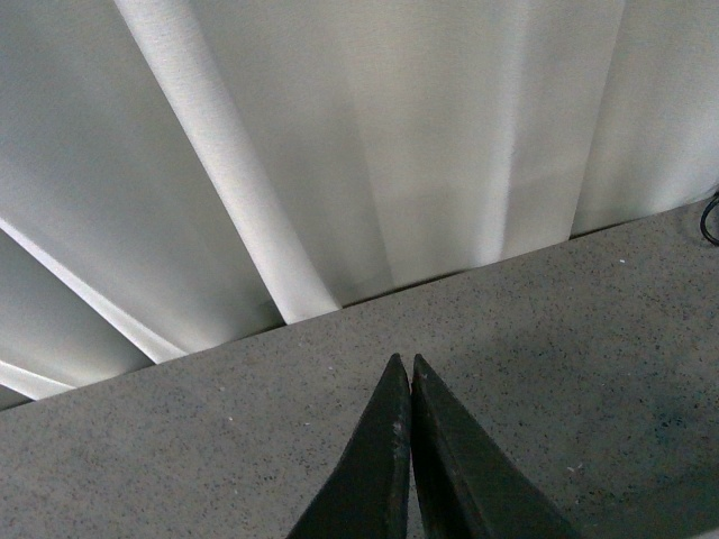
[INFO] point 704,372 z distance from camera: 32.7 cm
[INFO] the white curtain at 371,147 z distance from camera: 32.2 cm
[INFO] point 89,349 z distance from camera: 39.7 cm
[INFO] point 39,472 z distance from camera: 37.8 cm
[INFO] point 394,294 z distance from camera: 42.6 cm
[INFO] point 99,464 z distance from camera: 37.2 cm
